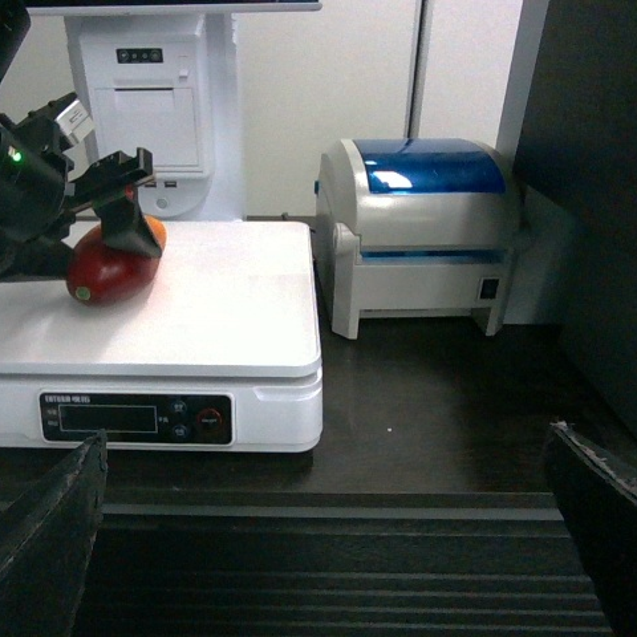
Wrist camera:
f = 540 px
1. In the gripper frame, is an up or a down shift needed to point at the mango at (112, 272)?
down
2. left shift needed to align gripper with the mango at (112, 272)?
yes
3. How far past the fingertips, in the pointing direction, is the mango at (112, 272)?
approximately 10.0 in
